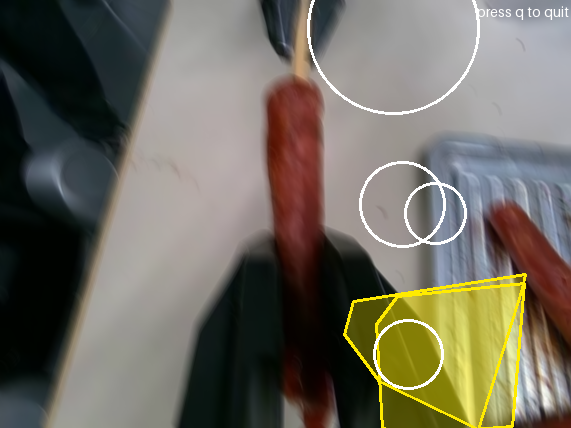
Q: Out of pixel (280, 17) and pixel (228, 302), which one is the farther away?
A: pixel (280, 17)
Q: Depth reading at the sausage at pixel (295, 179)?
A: 8.7 cm
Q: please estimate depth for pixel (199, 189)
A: 21.0 cm
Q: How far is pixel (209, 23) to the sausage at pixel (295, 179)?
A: 23.7 cm
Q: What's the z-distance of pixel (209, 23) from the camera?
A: 27.0 cm
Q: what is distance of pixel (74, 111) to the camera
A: 96.1 cm
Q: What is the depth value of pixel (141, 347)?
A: 17.0 cm
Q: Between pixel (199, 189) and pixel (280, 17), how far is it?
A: 12.0 cm
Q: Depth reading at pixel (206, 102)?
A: 23.8 cm
